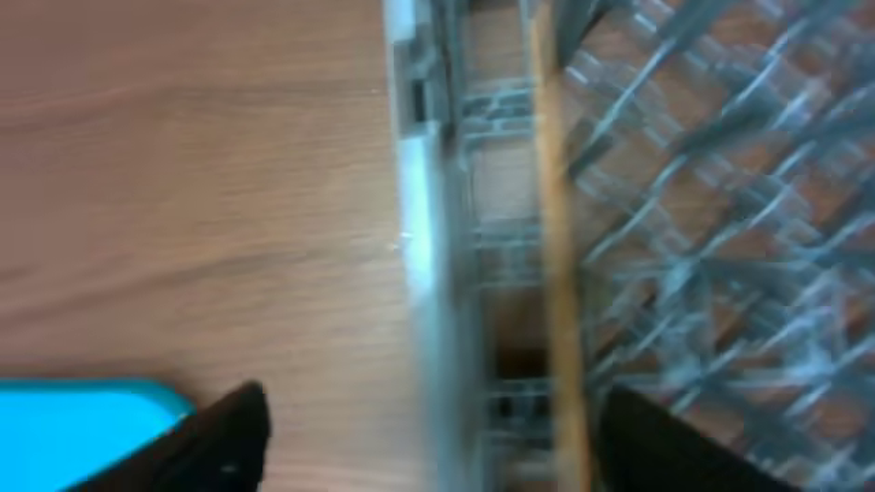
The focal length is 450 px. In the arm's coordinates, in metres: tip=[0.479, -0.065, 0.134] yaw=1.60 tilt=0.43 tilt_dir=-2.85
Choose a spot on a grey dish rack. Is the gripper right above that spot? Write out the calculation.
Grey dish rack: pixel (718, 94)
Spot straight below the gripper: (449, 359)
Offset right in the picture ~ 0.120 m
Offset up in the picture ~ 0.106 m
Picture right, in the arm's axes = (cos(yaw), sin(yaw)) = (cos(1.60), sin(1.60)) = (-0.029, 1.000)
Picture up, in the arm's axes = (-sin(yaw), cos(yaw)) = (-1.000, -0.029)
Move = offset right * picture right + offset up * picture up = 0.120 * (-0.029, 1.000) + 0.106 * (-1.000, -0.029) = (-0.109, 0.117) m
Goal = tip + move = (0.479, -0.065) + (-0.109, 0.117) = (0.370, 0.052) m
Distance to move = sqrt((-0.109)**2 + 0.117**2) = 0.160 m
Lined up (within 0.02 m)? 0.160 >= 0.02, so no
